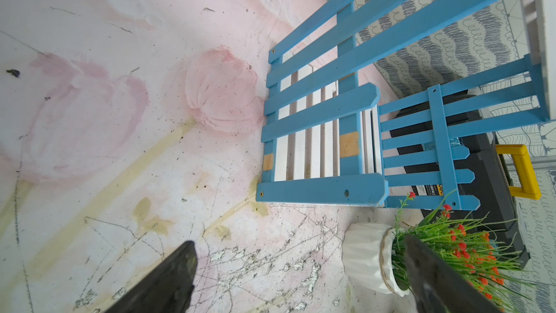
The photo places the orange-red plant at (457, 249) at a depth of 0.270 m.
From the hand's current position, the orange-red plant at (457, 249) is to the right.
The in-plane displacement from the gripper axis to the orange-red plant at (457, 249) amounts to 0.196 m to the right and 0.159 m down.
